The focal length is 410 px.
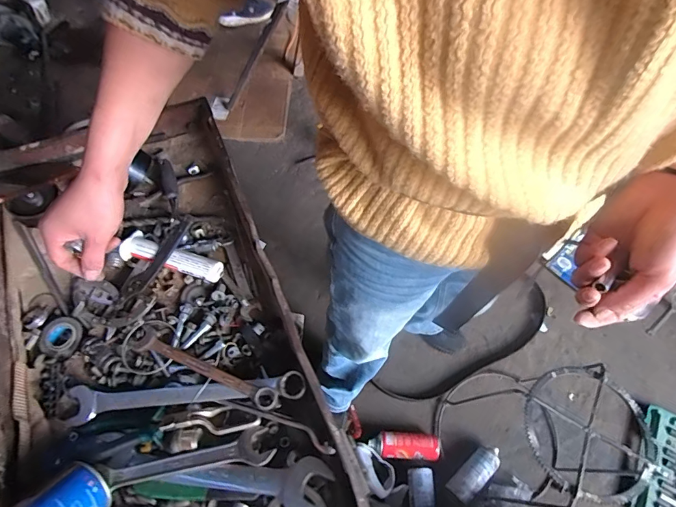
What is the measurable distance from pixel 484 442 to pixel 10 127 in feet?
6.317

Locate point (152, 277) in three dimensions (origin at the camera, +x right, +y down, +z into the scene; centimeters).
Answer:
(-25.7, 3.3, 57.1)

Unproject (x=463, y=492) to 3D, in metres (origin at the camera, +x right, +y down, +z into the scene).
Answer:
(0.319, 0.610, 1.050)

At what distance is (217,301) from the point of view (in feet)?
1.912

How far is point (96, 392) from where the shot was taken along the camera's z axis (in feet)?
1.666

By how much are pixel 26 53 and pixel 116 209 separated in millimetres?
1871

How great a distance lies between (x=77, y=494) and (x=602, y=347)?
1.435 metres

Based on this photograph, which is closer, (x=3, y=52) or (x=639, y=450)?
(x=639, y=450)

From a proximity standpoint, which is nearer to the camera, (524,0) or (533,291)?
(524,0)

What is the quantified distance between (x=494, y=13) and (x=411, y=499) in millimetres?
1127

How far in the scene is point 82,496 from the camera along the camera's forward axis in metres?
0.411

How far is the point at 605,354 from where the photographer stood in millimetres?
1310

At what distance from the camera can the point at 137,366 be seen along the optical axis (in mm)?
536

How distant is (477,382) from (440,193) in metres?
1.020

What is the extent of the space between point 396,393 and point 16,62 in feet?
6.432

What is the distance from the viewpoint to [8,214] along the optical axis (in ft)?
1.962

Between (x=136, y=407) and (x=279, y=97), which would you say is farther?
(x=279, y=97)

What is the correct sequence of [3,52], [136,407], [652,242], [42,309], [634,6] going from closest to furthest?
[634,6] < [652,242] < [136,407] < [42,309] < [3,52]

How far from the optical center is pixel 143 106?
1.285 ft

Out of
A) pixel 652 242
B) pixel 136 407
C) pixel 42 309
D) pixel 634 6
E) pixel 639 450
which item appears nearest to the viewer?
pixel 634 6

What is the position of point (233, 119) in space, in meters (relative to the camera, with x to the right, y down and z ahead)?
(-0.422, -0.540, 1.664)

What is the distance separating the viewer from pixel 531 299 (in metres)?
1.362

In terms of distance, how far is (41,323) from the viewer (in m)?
0.545
